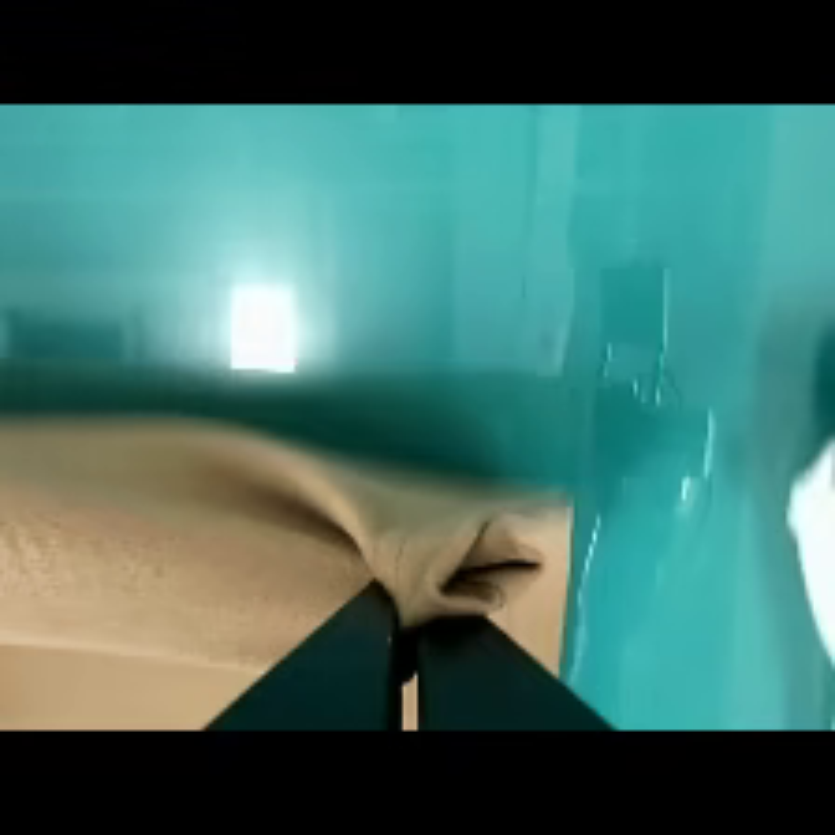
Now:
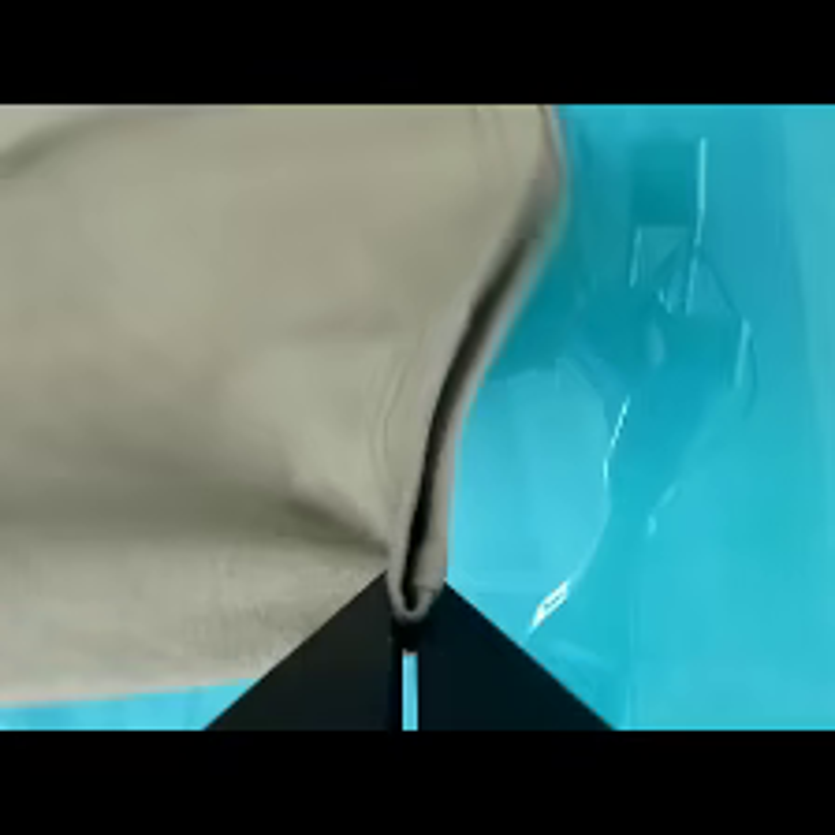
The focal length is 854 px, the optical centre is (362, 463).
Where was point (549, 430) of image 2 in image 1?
out of view
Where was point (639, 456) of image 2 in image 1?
out of view
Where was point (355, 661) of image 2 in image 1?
on the gripper
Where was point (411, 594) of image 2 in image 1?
on the gripper
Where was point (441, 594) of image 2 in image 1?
on the gripper
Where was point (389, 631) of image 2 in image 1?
on the gripper
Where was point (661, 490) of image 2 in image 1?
out of view
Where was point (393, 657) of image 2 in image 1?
on the gripper
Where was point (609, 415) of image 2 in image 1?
out of view
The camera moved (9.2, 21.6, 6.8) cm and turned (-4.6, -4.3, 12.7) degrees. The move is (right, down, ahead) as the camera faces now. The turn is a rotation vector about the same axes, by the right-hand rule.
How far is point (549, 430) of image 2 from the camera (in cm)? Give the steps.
Same point in image 1: out of view, so can't triangulate
Depth by eye ≈ 31.0 cm
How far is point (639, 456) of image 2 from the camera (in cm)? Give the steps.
Same point in image 1: out of view, so can't triangulate
Depth by eye ≈ 30.4 cm
